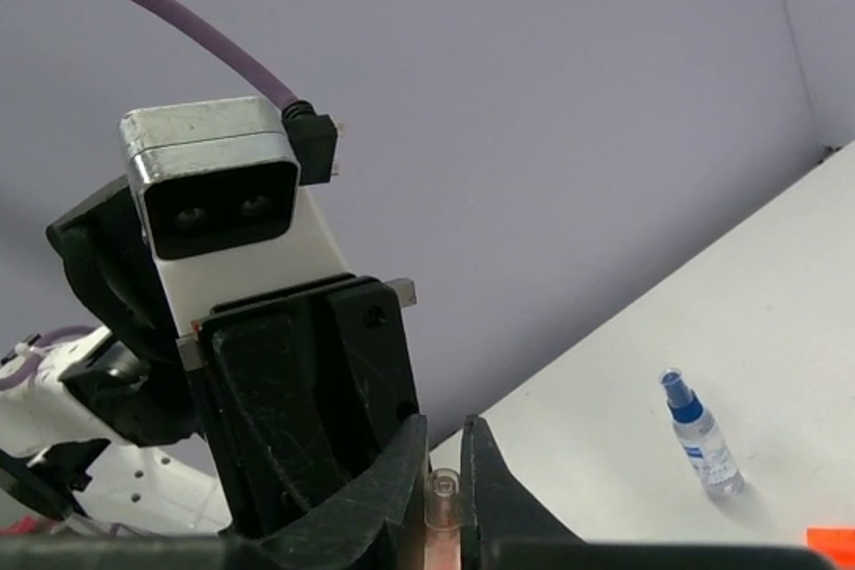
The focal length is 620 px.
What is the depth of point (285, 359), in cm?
18.0
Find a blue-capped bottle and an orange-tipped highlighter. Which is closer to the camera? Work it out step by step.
Blue-capped bottle: pixel (699, 434), depth ~ 46.0 cm
Orange-tipped highlighter: pixel (849, 545), depth ~ 40.6 cm
Depths: 40.6 < 46.0
Answer: orange-tipped highlighter
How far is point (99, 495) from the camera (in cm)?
46.0
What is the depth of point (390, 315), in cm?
19.6
